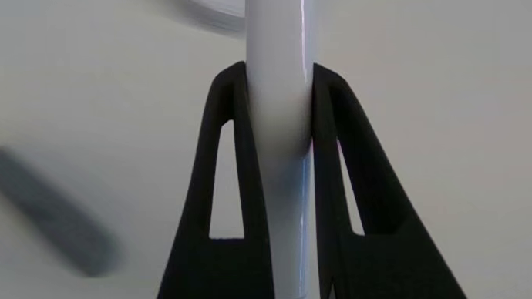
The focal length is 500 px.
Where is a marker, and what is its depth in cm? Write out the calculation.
Pixel: (280, 13)
Edges: (247, 69), (312, 69)
Size in pixels = 312 - 247 = 65 px
Physical size ≈ 1.5 cm
Depth = focal length · physical size / size in pixels = 500 · 1.5 / 65 = 11.5 cm
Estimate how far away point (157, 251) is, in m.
0.264
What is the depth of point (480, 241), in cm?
28.5
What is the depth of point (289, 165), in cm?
11.4
